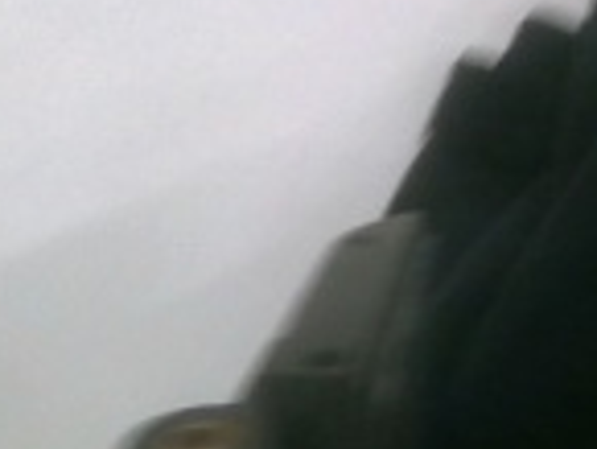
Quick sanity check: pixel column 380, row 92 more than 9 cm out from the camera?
Yes.
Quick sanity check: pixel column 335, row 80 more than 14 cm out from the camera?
Yes.
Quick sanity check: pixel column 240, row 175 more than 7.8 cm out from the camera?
Yes.
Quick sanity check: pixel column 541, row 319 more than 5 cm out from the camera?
Yes.
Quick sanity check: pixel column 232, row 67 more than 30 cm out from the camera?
No.
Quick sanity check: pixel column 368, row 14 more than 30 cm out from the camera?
No.
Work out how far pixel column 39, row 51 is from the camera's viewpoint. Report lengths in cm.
18.2 cm.
